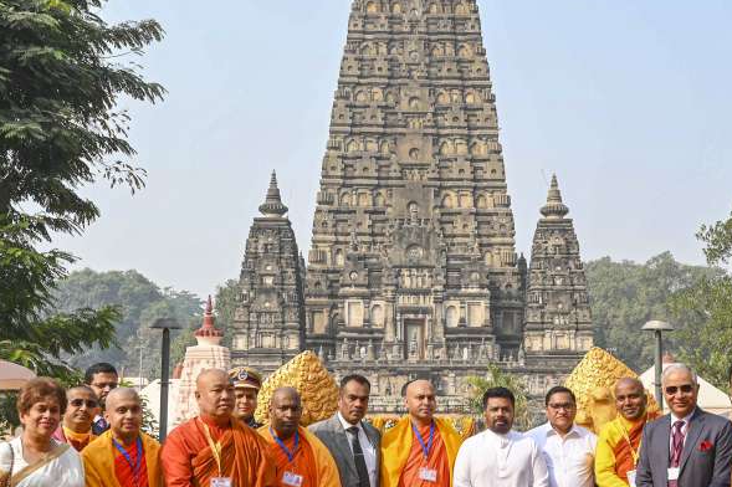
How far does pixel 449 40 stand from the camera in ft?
163

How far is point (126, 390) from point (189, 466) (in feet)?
1.61

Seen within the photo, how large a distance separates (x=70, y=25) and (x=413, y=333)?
102 ft

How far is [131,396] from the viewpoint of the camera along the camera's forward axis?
493cm

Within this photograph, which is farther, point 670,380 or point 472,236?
point 472,236

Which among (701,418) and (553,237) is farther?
(553,237)

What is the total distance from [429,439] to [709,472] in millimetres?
1716

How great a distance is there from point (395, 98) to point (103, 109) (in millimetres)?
34754

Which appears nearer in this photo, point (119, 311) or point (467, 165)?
point (119, 311)

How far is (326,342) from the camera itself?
46222mm

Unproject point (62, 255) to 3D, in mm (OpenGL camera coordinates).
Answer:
(-4132, -176, -13823)

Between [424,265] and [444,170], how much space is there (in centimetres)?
564

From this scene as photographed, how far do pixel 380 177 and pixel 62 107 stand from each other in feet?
113

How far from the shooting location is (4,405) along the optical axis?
523 inches

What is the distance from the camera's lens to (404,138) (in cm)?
4817

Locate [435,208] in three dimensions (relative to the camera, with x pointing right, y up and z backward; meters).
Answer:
(3.35, 1.66, -46.78)

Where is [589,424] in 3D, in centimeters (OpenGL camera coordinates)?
(178, -144, -766)

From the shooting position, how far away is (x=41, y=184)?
1422cm

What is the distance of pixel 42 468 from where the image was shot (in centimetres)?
445

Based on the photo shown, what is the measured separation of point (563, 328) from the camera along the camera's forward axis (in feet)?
145

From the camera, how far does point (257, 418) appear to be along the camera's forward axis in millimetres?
9230

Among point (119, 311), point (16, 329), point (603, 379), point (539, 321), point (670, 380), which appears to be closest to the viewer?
point (670, 380)

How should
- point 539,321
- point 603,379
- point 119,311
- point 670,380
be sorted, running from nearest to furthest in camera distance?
1. point 670,380
2. point 603,379
3. point 119,311
4. point 539,321
